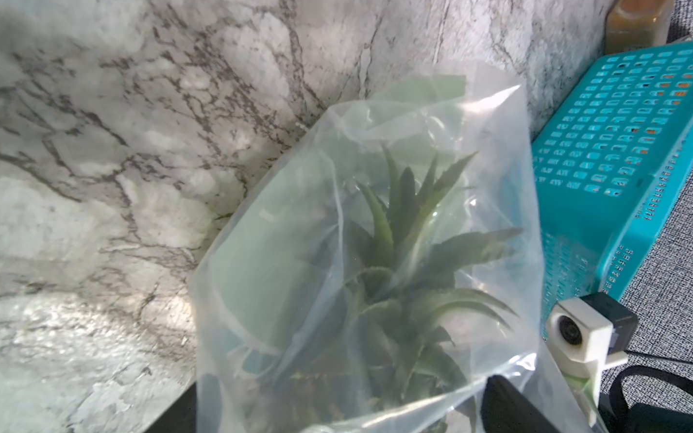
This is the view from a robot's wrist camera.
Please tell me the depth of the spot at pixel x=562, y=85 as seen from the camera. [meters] 0.320
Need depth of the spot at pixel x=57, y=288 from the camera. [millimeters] 117
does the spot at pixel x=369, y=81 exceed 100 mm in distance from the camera yep
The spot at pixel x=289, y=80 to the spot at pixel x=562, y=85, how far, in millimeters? 308
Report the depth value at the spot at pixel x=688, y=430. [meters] 0.235
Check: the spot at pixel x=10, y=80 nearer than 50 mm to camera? nope
